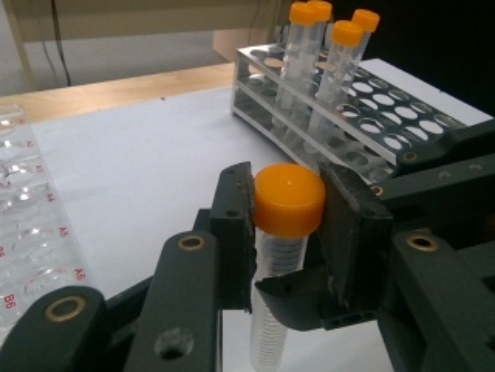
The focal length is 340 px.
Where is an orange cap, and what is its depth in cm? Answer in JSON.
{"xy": [290, 189], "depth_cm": 9.1}
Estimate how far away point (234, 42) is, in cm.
195.7
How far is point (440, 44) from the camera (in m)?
1.02
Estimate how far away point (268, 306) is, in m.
0.11
